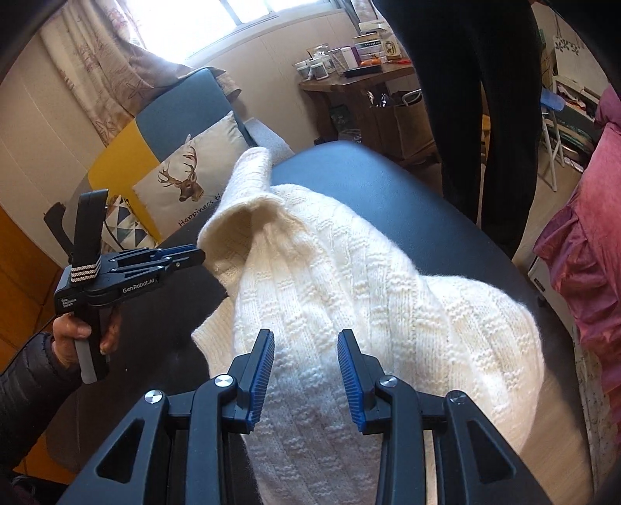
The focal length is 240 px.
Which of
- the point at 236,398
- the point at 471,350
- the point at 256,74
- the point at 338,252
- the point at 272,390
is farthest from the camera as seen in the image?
the point at 256,74

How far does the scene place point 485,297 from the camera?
0.376 feet

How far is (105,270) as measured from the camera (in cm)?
17.7

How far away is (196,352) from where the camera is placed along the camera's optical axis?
0.835 feet

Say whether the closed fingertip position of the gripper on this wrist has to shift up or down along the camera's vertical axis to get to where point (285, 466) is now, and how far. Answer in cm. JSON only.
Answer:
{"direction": "down", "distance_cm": 9.0}

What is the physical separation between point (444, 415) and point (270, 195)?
0.190m

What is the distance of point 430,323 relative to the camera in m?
0.106

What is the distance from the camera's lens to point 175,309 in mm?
318

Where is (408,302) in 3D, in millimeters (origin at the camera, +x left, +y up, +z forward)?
(-53, -17, 117)

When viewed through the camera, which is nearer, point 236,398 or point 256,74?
point 236,398

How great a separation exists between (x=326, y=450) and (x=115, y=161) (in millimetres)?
1192

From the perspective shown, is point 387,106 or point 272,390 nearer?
point 272,390

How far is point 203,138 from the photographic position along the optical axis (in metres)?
0.755

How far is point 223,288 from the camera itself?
296 millimetres

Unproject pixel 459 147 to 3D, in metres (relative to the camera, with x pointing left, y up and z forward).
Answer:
(-0.368, 0.294, 0.433)

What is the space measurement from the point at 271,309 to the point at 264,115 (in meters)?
1.272

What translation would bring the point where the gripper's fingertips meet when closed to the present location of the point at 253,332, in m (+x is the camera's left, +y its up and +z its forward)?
(0.037, -0.006, 0.028)

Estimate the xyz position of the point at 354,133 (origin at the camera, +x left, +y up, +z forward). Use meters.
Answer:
(-0.221, 0.620, 0.948)

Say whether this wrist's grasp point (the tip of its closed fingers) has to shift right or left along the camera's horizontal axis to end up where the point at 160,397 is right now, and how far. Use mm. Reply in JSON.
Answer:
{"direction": "left", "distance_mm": 51}

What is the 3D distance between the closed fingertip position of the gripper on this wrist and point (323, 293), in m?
0.033

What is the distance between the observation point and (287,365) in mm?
138

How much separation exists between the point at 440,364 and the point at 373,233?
0.101 m

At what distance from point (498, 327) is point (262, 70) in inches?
54.37

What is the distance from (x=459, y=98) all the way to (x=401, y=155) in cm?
54.8

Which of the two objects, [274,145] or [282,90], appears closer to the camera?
[274,145]

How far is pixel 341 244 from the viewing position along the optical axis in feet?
0.561

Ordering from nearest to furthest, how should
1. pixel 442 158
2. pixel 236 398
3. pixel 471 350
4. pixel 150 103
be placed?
pixel 236 398 → pixel 471 350 → pixel 442 158 → pixel 150 103
